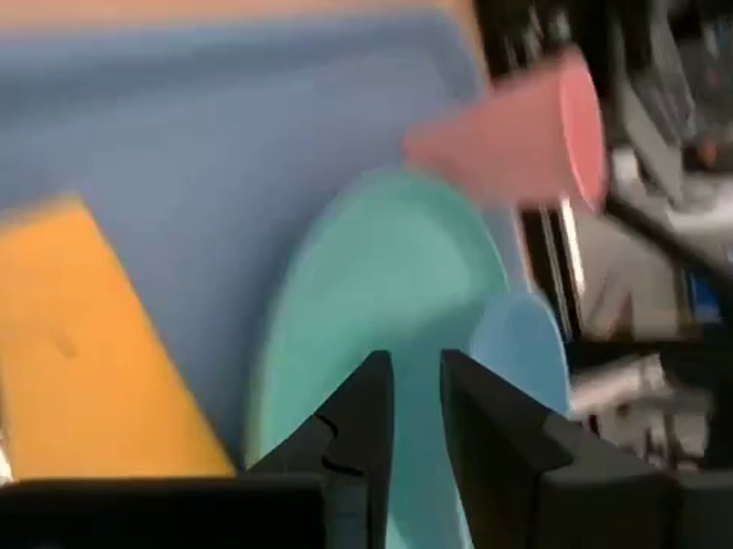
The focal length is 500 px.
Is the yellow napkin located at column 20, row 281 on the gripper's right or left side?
left
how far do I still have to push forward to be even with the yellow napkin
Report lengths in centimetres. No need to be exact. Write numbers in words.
four centimetres
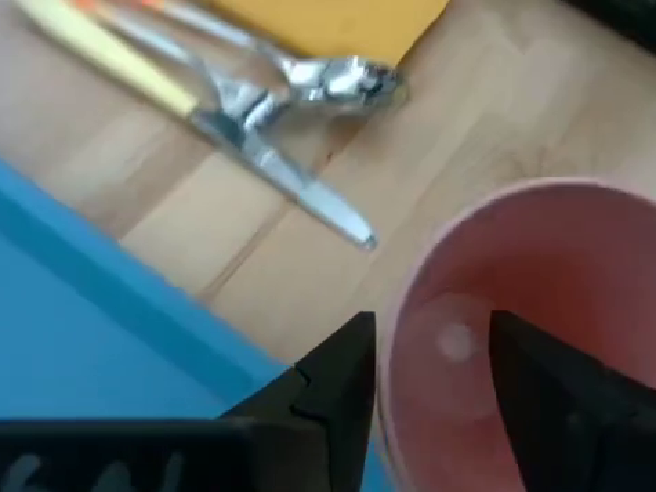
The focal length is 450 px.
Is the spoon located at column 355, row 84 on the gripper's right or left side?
left
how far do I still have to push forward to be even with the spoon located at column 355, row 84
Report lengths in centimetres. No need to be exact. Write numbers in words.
fourteen centimetres
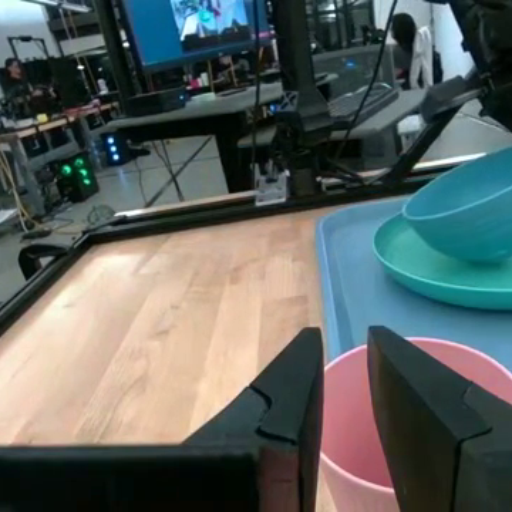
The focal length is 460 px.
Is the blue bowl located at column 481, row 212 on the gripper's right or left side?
right
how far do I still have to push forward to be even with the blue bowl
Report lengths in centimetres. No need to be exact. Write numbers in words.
twenty-nine centimetres
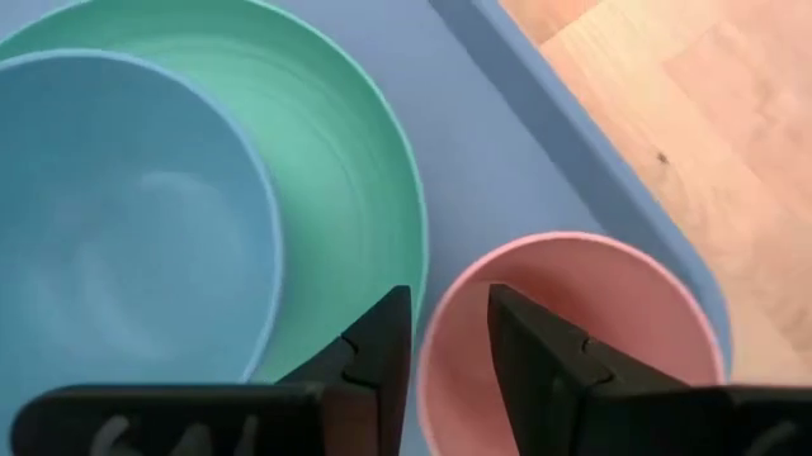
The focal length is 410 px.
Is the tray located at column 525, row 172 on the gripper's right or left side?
right
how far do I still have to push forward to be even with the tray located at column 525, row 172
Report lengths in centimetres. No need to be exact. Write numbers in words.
twelve centimetres
